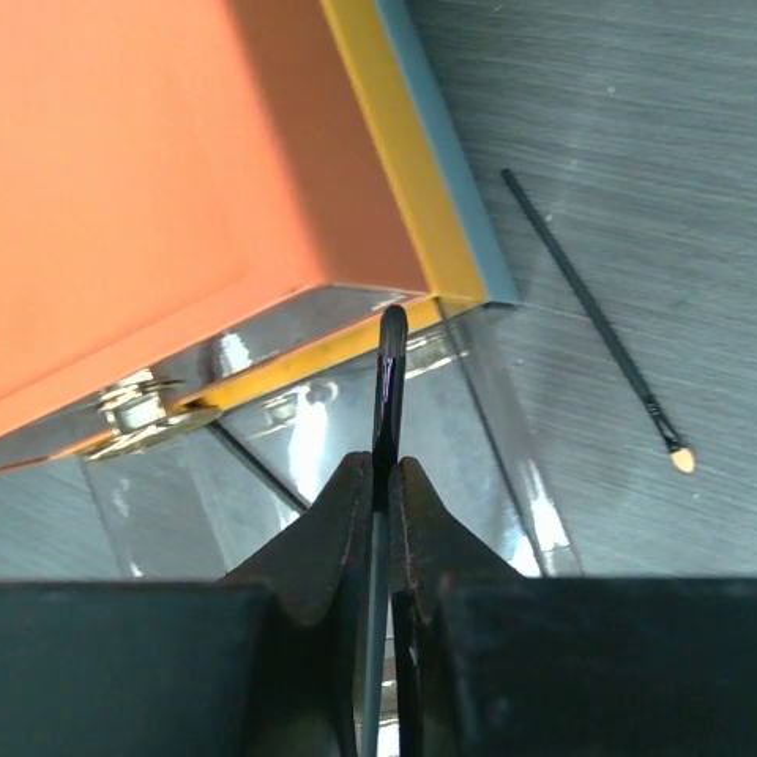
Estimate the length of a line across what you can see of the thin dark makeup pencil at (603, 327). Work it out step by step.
Actual size ≈ 16.6 cm
Edge pixels: (509, 169), (690, 471)
Size in the image = sqrt((690 - 509)^2 + (471 - 169)^2) = 352 px
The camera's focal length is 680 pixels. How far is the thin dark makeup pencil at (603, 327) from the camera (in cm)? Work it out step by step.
Distance = focal length * actual size / size in the image = 680 * 16.6 / 352 = 32.1 cm
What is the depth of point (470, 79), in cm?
33.4
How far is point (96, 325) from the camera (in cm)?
15.3
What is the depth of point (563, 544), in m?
0.338
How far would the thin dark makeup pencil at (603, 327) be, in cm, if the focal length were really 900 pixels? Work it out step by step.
Distance = focal length * actual size / size in the image = 900 * 16.6 / 352 = 42.4 cm
